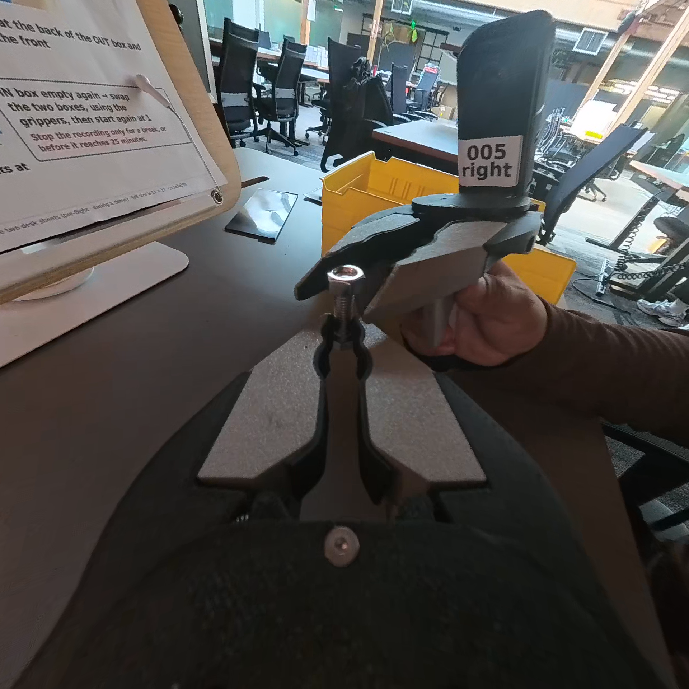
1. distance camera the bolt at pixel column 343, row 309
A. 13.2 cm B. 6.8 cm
A.
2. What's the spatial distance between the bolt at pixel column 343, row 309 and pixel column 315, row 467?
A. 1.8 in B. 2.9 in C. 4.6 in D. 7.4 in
B.
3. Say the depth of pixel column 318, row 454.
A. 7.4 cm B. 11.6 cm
A.
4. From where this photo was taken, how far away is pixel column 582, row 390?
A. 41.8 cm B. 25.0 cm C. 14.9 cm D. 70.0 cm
B.
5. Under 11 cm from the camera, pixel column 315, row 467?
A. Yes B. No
A.
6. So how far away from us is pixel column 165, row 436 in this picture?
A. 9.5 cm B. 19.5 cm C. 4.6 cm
B.
